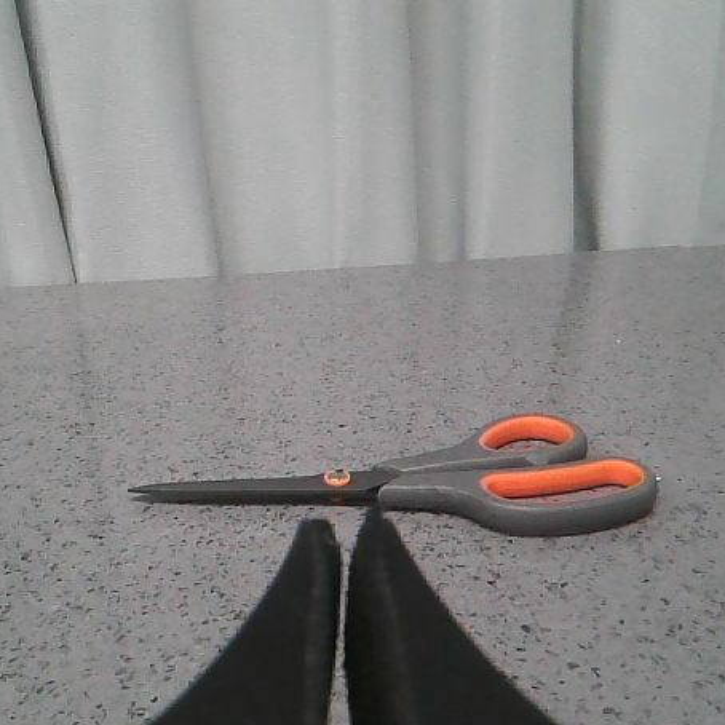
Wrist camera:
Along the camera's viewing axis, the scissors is 30 cm out.
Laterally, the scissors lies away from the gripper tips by 7 cm right.
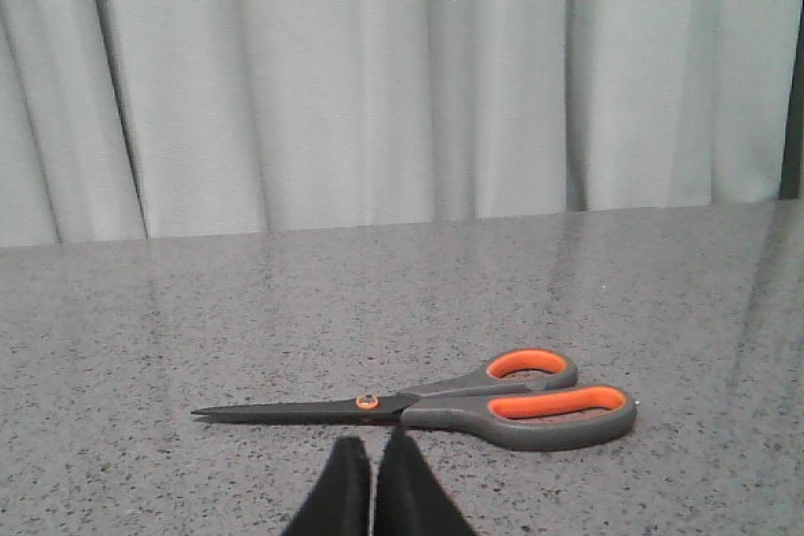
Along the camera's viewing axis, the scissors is 30 cm out.
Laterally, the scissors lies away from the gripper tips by 7 cm right.
